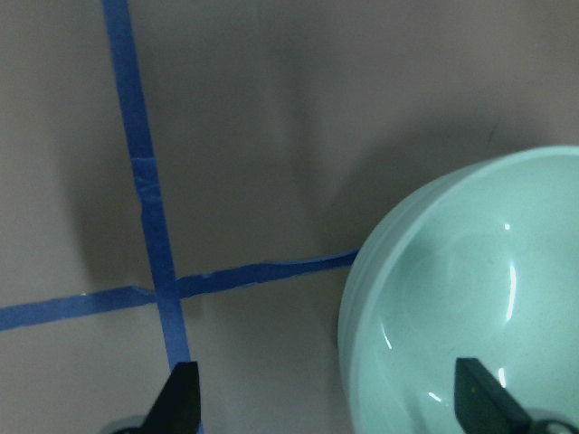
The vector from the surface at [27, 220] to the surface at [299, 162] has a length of 116 millimetres.
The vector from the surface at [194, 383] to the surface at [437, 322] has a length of 128 millimetres.
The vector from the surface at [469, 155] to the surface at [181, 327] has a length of 162 millimetres.
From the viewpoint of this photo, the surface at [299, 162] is 191 millimetres away.
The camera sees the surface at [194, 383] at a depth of 140 millimetres.
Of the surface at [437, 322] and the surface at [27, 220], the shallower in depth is the surface at [27, 220].
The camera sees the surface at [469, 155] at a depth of 209 millimetres.
